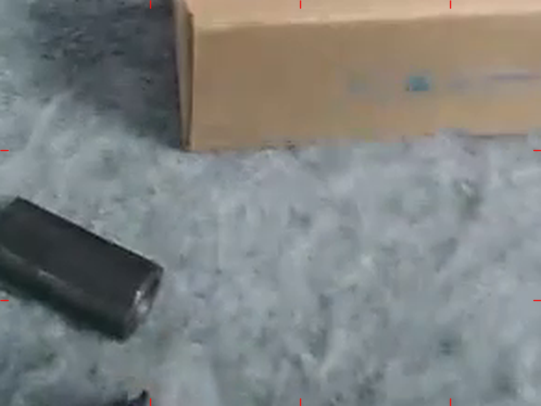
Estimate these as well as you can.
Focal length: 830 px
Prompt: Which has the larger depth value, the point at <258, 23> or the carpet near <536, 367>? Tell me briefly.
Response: The carpet near <536, 367> is further.

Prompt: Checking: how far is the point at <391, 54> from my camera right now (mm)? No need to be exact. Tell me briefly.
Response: About 160 mm.

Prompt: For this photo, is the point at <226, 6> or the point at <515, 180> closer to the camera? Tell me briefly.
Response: The point at <226, 6> is closer to the camera.

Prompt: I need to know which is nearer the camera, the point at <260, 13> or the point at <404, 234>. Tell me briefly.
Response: It's the point at <260, 13>.

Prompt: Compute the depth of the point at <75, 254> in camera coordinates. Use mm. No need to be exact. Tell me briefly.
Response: 160 mm from the camera.

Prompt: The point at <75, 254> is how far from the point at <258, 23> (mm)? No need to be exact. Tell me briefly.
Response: Around 56 mm, point to point.

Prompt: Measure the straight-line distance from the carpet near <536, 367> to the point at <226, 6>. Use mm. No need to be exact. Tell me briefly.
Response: I get 95 mm.

